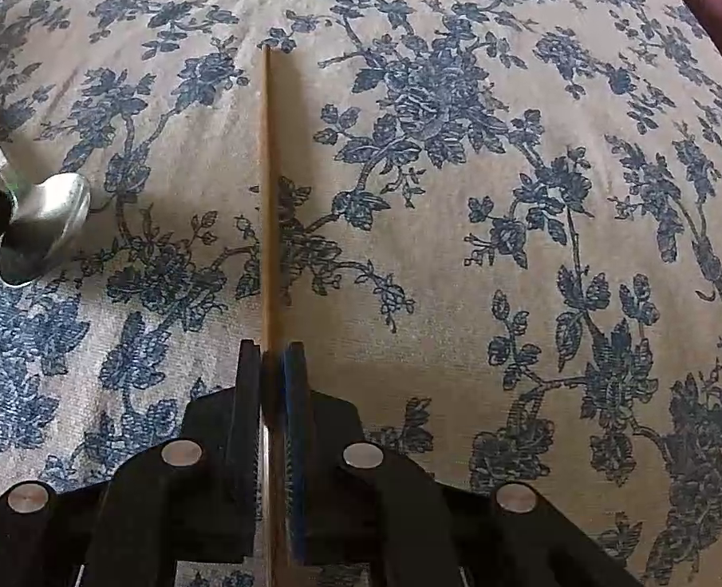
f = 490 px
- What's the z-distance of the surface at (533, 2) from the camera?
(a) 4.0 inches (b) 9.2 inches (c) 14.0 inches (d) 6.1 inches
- b
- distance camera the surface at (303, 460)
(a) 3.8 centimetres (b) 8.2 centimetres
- b
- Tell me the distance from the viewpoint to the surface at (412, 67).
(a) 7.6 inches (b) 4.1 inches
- a
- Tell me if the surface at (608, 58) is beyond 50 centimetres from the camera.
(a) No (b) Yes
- a
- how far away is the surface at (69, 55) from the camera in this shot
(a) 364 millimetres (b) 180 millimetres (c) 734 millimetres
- b
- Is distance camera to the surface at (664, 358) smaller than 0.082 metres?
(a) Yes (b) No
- b
